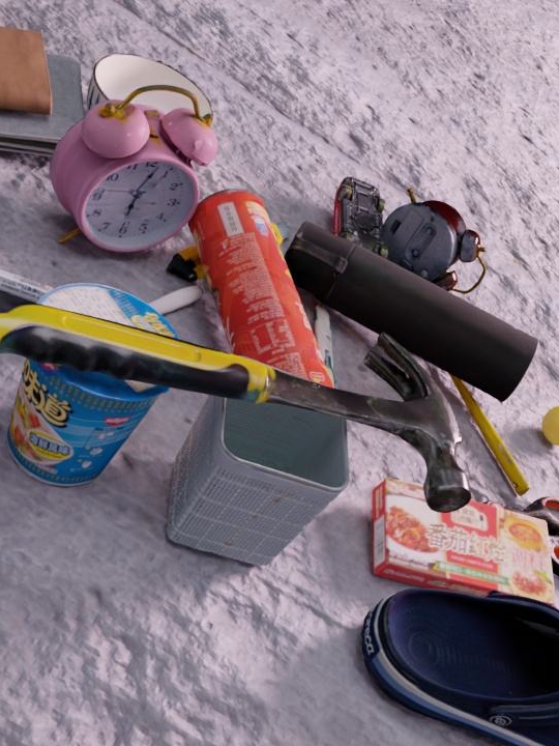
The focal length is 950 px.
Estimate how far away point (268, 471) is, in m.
0.597
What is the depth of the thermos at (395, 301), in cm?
87.2
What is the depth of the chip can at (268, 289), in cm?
77.5
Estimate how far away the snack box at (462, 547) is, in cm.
74.7
